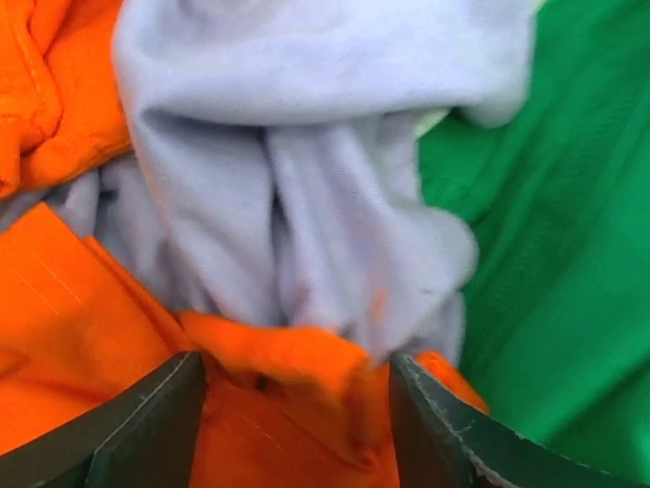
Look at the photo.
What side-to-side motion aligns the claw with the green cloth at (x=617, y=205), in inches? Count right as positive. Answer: +3.5
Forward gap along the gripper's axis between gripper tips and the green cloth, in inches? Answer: 1.3
